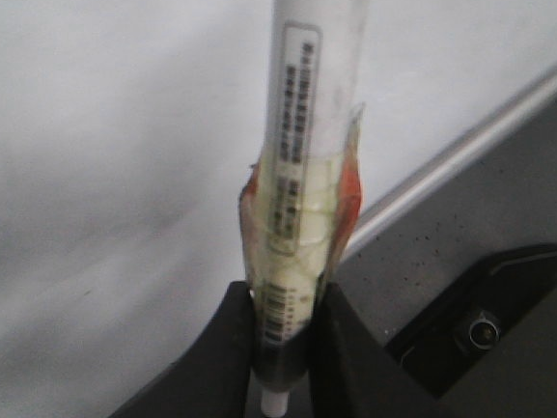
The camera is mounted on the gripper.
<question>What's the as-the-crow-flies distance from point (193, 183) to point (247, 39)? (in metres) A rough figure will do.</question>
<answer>0.06 m.</answer>
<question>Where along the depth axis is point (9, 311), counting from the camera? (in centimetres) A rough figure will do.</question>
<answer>17 cm.</answer>
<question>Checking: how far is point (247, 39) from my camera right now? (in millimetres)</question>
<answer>154 mm.</answer>
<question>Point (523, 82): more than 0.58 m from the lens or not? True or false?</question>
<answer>False.</answer>
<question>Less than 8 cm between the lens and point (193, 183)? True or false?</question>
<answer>False.</answer>
